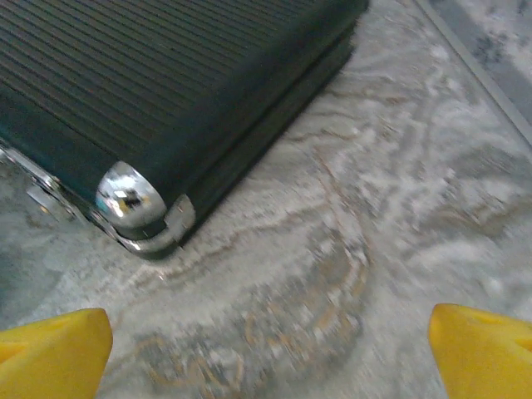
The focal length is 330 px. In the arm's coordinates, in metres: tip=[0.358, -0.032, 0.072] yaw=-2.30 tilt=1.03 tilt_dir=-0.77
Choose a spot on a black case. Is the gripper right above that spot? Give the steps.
Black case: at (133, 199)
Where the gripper would land: (262, 353)
Error right in the image ≈ -0.044 m
Error up in the image ≈ 0.036 m
Image right, in the arm's axes = (cos(yaw), sin(yaw)) = (cos(-2.30), sin(-2.30)) = (-0.666, -0.746)
Image up, in the arm's axes = (-sin(yaw), cos(yaw)) = (0.746, -0.666)
Move = error right · image right + error up · image up = -0.044 · (-0.666, -0.746) + 0.036 · (0.746, -0.666) = (0.056, 0.009) m
Goal = tip + move = (0.358, -0.032) + (0.056, 0.009) = (0.414, -0.023) m
Distance to move = √(0.056² + 0.009²) = 0.057 m
Lined up (within 0.02 m)? 0.057 ≥ 0.02, so no
